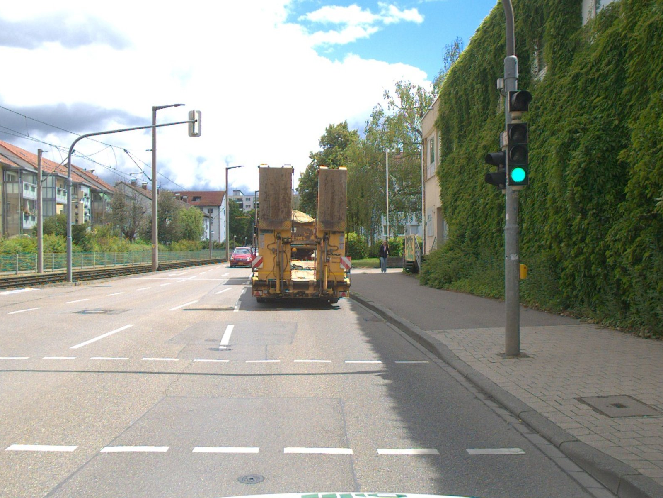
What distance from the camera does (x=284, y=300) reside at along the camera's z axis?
16.8 metres

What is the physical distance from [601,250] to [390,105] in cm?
4191

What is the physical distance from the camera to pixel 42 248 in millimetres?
39998

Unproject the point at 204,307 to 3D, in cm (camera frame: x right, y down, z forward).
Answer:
(-337, 148, 1771)

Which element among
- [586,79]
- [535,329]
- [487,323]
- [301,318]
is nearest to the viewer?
[535,329]

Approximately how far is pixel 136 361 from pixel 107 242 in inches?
2121

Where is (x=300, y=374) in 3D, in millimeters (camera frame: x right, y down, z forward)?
(-391, 1497, 8383)

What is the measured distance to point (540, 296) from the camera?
14667mm

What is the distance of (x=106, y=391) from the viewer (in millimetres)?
7293

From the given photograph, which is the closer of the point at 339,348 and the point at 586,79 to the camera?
the point at 339,348

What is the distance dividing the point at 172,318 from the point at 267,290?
2812mm

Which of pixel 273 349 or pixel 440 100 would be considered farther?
pixel 440 100

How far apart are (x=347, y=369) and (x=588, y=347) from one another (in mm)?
3514

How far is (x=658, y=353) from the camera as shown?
8874 millimetres

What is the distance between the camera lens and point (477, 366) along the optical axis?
877 cm

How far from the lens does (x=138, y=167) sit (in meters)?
40.3

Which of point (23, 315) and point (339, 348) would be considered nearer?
point (339, 348)

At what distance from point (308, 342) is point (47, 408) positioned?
5.34 m

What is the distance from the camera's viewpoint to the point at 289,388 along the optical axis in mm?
7530

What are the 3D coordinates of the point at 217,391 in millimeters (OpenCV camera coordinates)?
(-1256, 1496, 7344)

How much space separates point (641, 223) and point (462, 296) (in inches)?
333

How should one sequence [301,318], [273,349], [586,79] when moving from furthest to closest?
[301,318] > [586,79] > [273,349]

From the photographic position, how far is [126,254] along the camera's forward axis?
6368 cm
